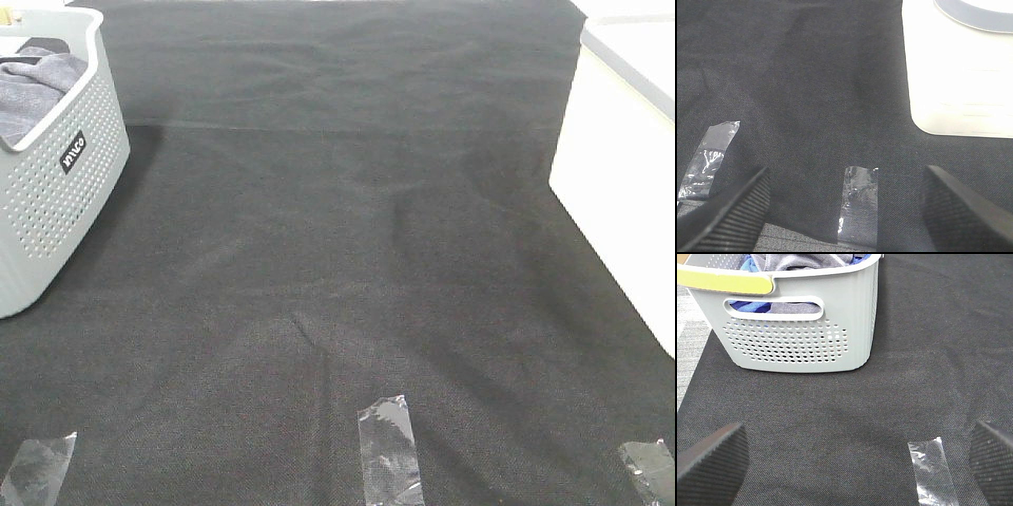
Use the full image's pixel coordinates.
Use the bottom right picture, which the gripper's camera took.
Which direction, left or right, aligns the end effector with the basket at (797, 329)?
left
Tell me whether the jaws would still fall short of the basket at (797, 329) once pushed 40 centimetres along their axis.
no
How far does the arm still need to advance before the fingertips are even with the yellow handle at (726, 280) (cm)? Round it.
22 centimetres
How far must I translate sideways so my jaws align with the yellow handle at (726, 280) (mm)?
140 millimetres to the left
